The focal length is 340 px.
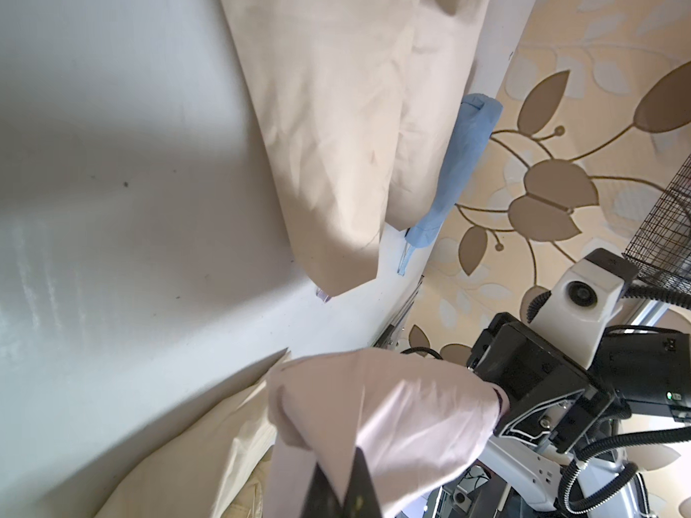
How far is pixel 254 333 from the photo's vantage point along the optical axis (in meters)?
0.19

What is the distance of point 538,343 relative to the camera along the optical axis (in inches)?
11.04

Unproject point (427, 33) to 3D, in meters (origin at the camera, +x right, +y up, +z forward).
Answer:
(0.034, 0.087, 0.143)

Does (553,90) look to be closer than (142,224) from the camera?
No

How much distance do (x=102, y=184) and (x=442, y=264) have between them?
2.584ft

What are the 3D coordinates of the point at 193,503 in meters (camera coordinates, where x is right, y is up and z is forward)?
(-0.066, -0.099, 0.140)

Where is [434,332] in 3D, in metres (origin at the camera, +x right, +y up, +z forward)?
(0.233, -0.182, 0.874)

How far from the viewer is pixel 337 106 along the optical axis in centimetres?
10.0

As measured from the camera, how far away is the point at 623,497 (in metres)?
0.40

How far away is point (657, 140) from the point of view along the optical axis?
57.6 cm

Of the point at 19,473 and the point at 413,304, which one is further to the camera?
the point at 413,304

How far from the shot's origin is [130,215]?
0.10 metres

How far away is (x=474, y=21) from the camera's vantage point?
0.15 meters

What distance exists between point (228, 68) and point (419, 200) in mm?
153

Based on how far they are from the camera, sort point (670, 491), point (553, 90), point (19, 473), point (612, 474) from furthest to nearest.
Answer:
point (670, 491), point (553, 90), point (612, 474), point (19, 473)

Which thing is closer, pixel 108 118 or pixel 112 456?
pixel 108 118

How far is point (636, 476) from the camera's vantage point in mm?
405

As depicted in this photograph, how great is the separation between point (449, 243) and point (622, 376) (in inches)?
19.88

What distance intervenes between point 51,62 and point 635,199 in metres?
0.79

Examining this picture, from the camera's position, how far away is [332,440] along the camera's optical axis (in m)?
0.08

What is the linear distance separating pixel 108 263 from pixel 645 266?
31.05 inches

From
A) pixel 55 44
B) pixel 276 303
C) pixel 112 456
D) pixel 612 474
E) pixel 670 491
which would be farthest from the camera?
pixel 670 491

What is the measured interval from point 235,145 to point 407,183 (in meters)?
0.12
